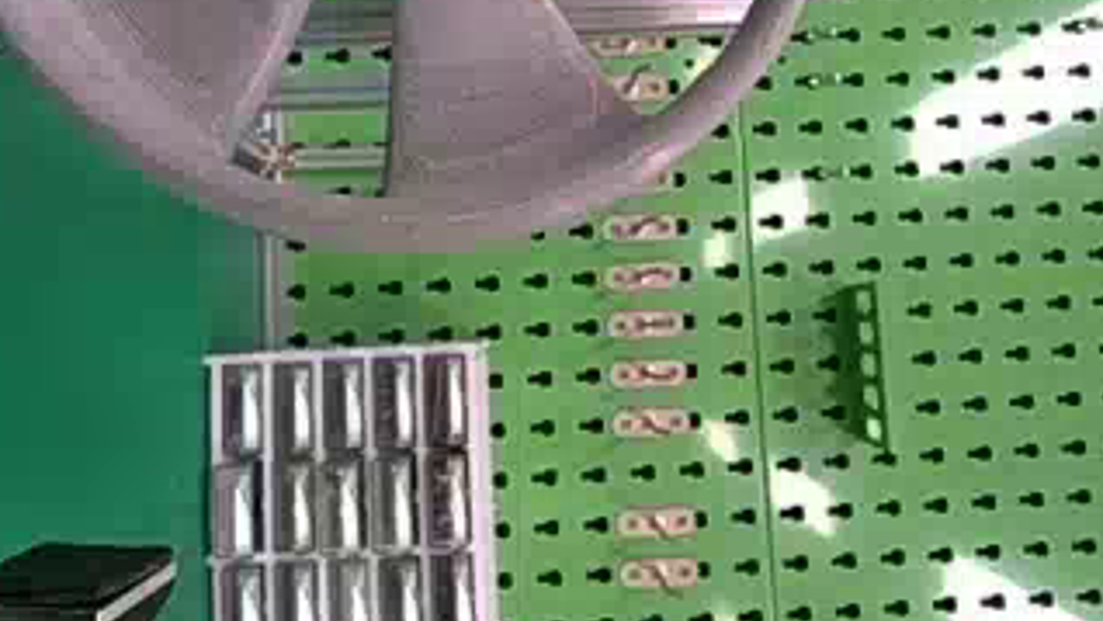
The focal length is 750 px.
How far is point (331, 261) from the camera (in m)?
0.773
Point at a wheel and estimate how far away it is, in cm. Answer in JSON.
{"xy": [522, 140], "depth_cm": 25.1}
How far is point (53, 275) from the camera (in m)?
0.432
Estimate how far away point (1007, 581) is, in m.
0.748
